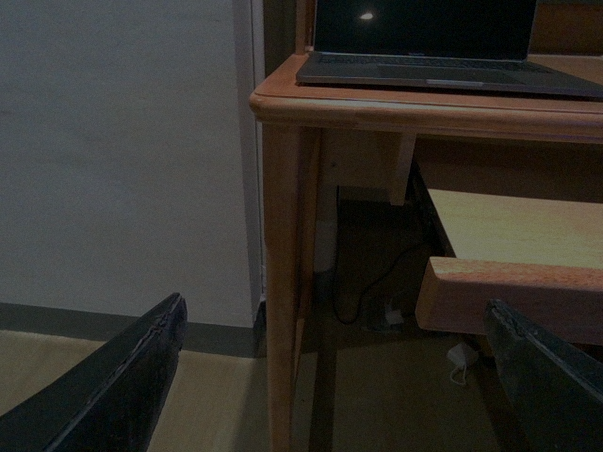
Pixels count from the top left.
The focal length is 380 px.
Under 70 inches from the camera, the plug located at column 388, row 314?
Yes.
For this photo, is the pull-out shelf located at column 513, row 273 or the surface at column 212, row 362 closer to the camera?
The pull-out shelf located at column 513, row 273.
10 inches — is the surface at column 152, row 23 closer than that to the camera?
No.
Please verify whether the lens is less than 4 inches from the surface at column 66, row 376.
Yes.
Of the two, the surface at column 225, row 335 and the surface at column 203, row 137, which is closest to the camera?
The surface at column 203, row 137.
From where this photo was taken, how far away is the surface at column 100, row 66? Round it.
25 inches.
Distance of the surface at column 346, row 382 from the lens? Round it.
37 inches.
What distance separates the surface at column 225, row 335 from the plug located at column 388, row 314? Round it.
19 inches.
